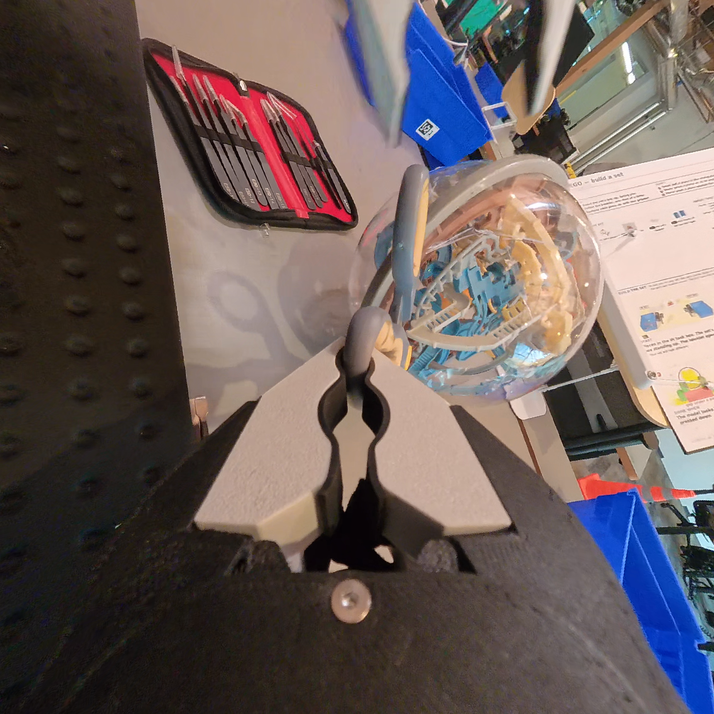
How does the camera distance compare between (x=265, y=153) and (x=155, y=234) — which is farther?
(x=265, y=153)

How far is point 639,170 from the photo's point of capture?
1.827ft

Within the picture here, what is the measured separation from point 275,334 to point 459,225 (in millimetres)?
155

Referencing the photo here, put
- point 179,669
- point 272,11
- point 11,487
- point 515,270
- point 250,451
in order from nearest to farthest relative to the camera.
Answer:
point 179,669
point 250,451
point 11,487
point 515,270
point 272,11

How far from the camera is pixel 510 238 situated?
206 millimetres

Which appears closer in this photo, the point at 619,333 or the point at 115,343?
the point at 115,343

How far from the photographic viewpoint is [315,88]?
18.54 inches

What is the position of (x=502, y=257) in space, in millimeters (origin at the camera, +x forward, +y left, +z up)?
(206, -88, 59)

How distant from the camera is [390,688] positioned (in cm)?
4.0

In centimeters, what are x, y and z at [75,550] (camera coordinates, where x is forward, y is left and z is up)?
(13.1, 11.4, -7.9)

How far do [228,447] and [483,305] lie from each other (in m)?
0.175

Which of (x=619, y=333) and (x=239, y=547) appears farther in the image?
(x=619, y=333)

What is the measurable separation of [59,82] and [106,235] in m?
0.102

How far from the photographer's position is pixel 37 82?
19.4cm

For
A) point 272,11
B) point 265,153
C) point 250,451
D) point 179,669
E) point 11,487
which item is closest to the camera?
point 179,669

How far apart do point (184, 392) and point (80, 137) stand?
161mm

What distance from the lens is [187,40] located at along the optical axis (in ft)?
1.069

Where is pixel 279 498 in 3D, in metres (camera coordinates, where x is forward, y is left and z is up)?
(0.067, 0.016, -0.029)

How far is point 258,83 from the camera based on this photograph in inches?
15.03

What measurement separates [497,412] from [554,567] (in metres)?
0.479

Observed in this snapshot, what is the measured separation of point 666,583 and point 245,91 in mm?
810

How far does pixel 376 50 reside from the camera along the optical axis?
0.472 ft

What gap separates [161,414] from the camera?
6.78 inches
